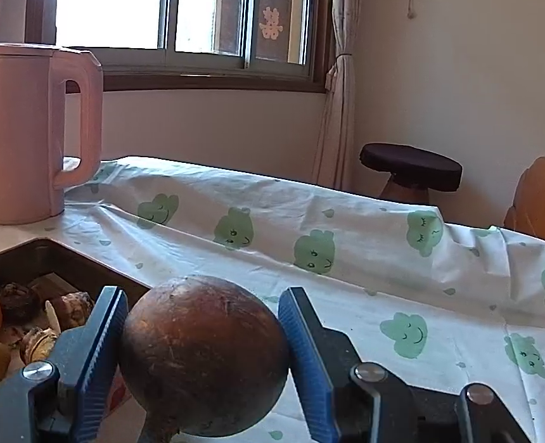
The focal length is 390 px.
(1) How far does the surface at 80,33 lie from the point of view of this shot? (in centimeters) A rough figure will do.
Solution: 111 cm
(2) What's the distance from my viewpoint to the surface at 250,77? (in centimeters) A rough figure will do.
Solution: 175 cm
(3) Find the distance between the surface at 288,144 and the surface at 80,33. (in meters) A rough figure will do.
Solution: 1.30 m
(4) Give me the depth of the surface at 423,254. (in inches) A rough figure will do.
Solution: 15 in
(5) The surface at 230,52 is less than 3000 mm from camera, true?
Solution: Yes
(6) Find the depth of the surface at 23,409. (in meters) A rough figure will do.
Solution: 0.06 m
